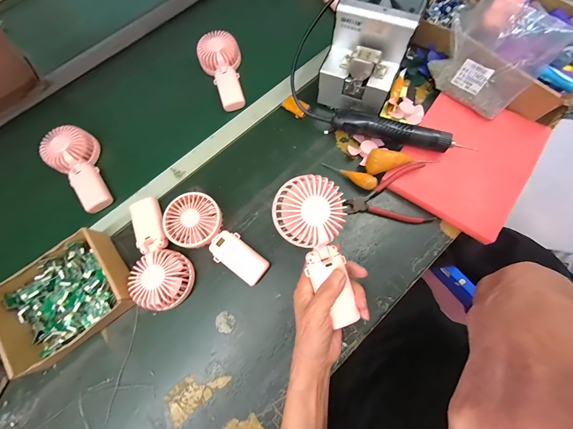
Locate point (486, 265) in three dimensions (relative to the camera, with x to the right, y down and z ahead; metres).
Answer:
(0.473, 0.121, 0.577)

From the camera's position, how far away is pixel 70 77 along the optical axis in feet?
1.858

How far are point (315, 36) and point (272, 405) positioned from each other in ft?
2.421

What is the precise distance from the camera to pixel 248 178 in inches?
17.83

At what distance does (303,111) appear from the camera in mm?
468

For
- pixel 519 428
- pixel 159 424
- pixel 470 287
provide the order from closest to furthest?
1. pixel 519 428
2. pixel 159 424
3. pixel 470 287

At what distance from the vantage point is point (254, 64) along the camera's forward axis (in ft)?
2.288

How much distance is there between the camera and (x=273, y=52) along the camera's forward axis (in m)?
0.667

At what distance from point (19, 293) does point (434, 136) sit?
2.289 feet

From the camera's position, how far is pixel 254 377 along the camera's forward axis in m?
0.352

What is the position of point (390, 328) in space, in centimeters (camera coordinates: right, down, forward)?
(20.2, 22.2, 47.5)

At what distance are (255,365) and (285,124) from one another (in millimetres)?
421

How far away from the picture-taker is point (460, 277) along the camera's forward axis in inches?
21.18

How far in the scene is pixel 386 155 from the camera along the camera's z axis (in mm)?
400

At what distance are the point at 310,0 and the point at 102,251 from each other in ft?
2.304

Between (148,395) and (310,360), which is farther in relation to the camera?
(148,395)

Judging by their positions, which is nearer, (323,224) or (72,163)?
(323,224)

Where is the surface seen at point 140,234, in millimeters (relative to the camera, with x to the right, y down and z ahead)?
(-236, 33, 394)

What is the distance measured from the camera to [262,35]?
670 mm

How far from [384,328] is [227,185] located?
0.411 m

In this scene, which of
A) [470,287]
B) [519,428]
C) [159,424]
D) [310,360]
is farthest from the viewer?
[470,287]

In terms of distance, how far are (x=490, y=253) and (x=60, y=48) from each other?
1.335 metres

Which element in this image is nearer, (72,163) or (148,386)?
(148,386)
